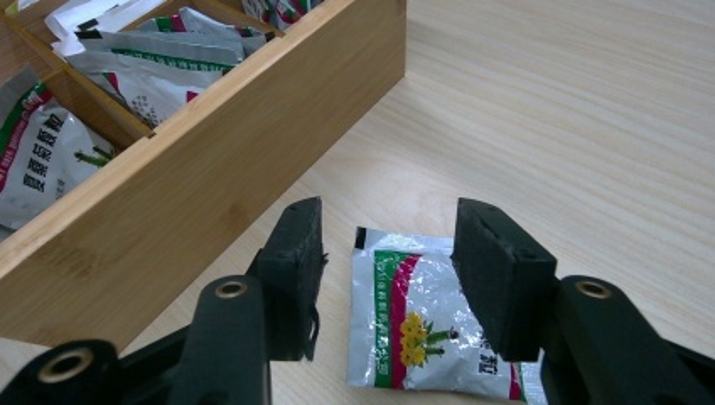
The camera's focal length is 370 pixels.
Give me the depth of pixel (265, 80). I need it in cm. Tell me briefly. Answer: It's roughly 15.3 cm from the lens.
If I'm looking through this camera, how far away is pixel (263, 172) in cm? Tell me briefly. Answer: Its depth is about 18.3 cm.
Where in the image do you see a tea sachet, and how far from the camera (in cm)? Don't guess: give N/A if it isn't shown. Answer: (422, 326), 15.2 cm
